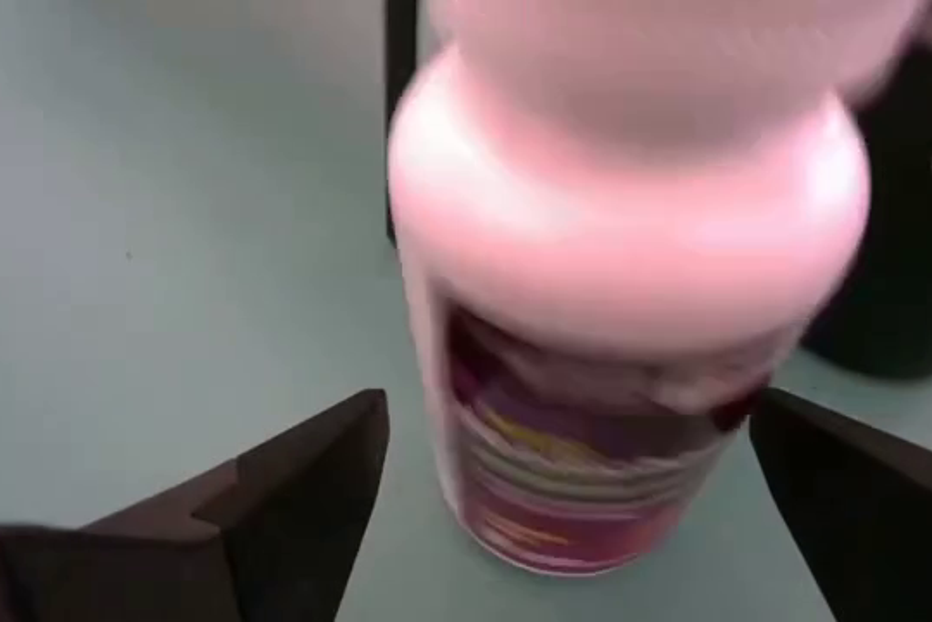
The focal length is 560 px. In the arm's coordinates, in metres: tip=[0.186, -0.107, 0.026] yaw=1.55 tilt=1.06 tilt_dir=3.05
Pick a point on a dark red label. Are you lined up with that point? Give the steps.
Dark red label: at (565, 412)
Going straight down, the gripper lands at: (533, 500)
Offset right in the image ≈ -0.009 m (as if seen from straight overhead; perspective puts the point's pixel right of the landing spot)
Offset up in the image ≈ -0.018 m (as if seen from straight overhead; perspective puts the point's pixel above the landing spot)
Image right, in the arm's axes = (cos(yaw), sin(yaw)) = (cos(1.55), sin(1.55)) = (0.021, 1.000)
Image up, in the arm's axes = (-sin(yaw), cos(yaw)) = (-1.000, 0.021)
Move = offset right × image right + offset up × image up = -0.009 × (0.021, 1.000) + (-0.018) × (-1.000, 0.021) = (0.018, -0.009) m
Target = tip + move = (0.186, -0.107) + (0.018, -0.009) = (0.204, -0.116) m
Distance to move = √(0.018² + (-0.009)²) = 0.02012 m
Lined up (within 0.02 m)? 0.02012 ≥ 0.02, so no
